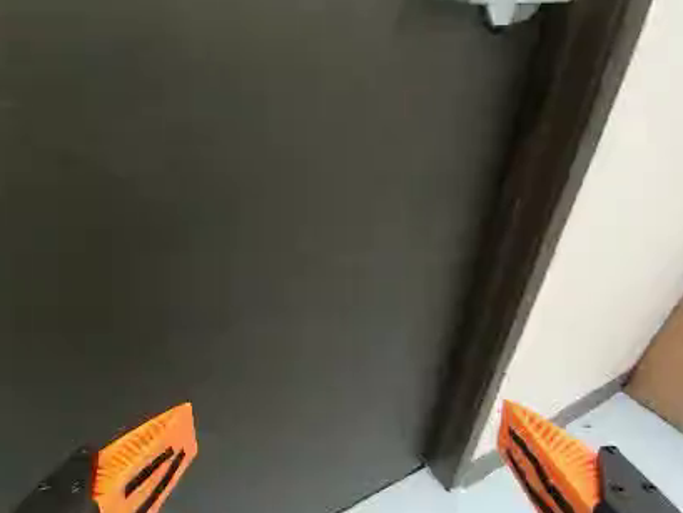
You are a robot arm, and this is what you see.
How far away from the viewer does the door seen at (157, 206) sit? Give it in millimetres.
368 millimetres.
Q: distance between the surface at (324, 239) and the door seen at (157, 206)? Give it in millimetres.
185 millimetres.
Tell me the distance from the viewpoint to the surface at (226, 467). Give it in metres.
0.589 metres.
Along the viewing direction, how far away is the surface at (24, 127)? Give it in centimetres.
29.9 centimetres.
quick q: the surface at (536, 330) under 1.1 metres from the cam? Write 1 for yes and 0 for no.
1
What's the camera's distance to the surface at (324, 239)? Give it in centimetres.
48.0 centimetres.
